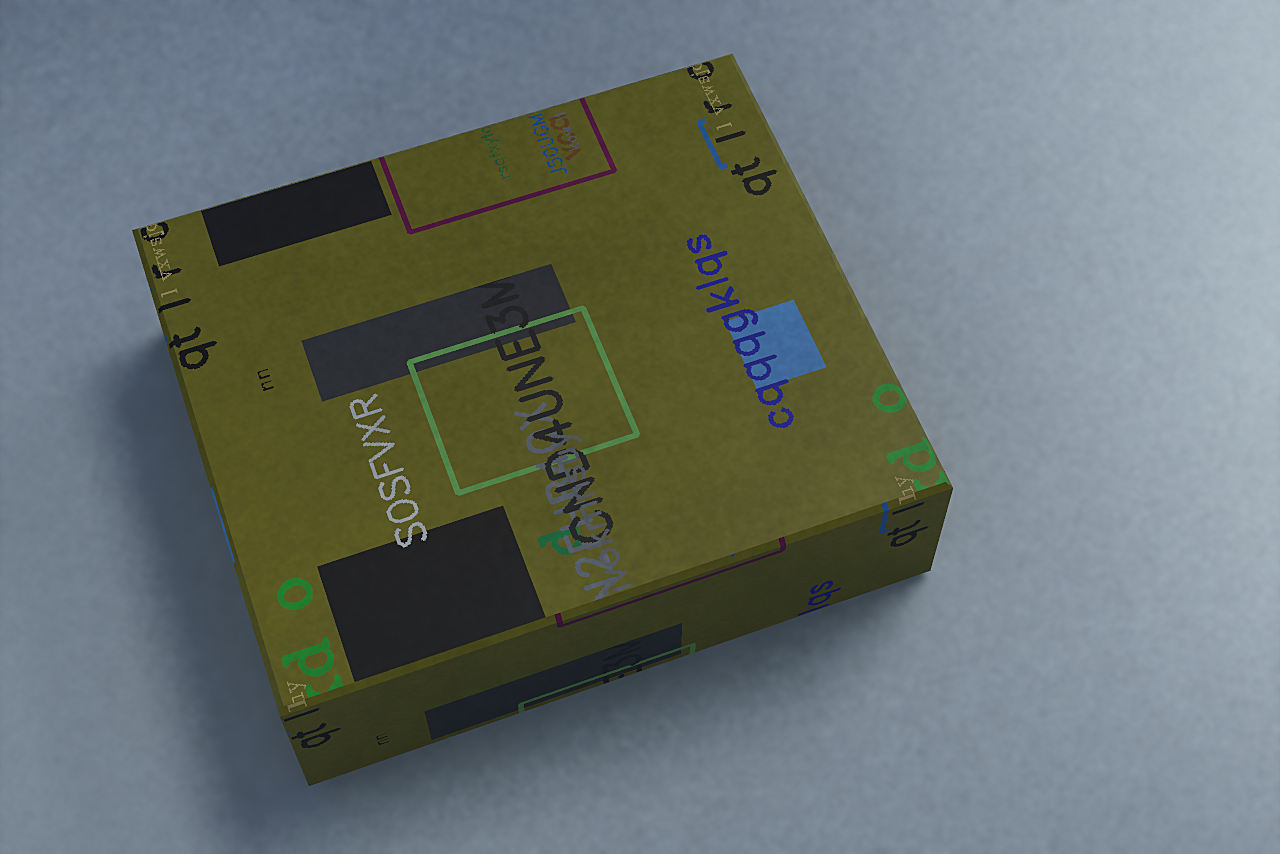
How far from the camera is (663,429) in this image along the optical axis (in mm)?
260

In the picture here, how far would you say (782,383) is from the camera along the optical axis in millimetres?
263

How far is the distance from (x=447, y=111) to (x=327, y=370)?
0.224 ft

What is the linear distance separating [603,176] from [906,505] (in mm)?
63

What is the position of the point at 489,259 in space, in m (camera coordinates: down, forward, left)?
(-0.022, 0.273, 0.020)

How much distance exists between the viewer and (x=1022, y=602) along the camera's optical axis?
0.276 m

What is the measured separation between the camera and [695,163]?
11.05 inches

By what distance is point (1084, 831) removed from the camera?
10.23 inches

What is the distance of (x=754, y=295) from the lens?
0.270m

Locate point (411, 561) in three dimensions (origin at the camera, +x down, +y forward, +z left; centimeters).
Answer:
(1.6, 25.1, 2.8)

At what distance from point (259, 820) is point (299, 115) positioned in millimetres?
113

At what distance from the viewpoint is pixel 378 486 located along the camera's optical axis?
25.6 cm

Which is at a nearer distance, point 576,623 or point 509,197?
point 576,623

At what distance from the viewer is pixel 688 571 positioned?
250 millimetres

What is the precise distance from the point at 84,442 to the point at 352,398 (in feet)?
0.162

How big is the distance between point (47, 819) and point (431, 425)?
70mm

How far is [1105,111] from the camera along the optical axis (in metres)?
0.317

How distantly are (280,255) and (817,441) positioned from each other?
7.6 cm

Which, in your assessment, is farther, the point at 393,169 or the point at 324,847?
the point at 393,169

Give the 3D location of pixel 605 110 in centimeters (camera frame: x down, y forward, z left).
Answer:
(-4.4, 28.5, 0.5)
